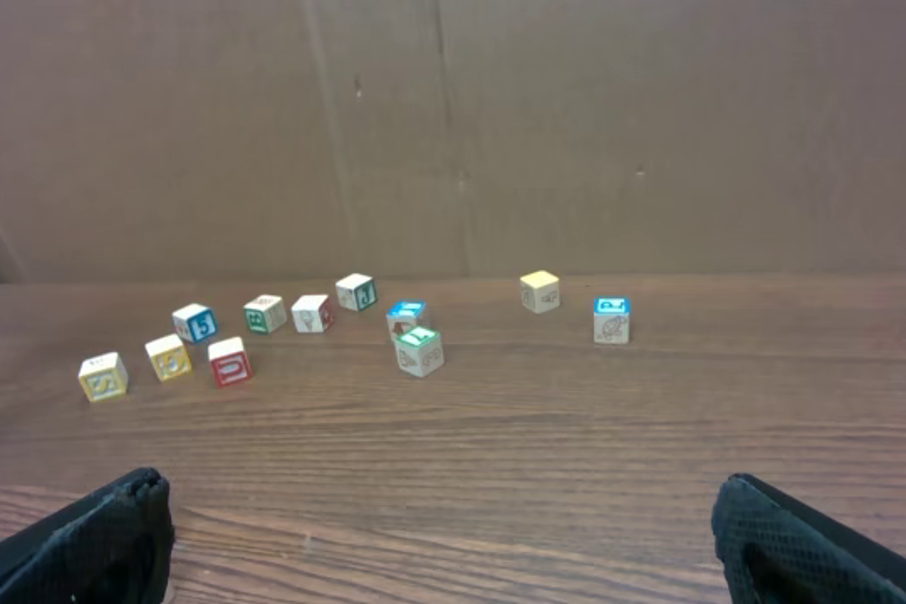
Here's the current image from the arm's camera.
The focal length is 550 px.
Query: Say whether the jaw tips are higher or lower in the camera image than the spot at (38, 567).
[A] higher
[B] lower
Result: A
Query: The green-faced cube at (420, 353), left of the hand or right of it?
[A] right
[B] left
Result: B
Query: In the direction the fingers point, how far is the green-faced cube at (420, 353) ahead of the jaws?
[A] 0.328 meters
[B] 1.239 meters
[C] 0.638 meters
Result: A
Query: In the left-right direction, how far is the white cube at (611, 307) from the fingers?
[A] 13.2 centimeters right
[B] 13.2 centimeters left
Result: A
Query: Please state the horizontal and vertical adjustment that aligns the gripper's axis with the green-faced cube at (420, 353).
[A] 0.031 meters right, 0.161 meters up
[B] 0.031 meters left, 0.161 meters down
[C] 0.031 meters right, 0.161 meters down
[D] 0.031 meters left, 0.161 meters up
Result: B
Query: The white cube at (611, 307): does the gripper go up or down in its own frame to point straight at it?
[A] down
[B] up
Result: A
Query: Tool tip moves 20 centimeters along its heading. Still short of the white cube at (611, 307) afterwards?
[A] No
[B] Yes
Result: B
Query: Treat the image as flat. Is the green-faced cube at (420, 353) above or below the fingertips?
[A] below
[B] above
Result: B
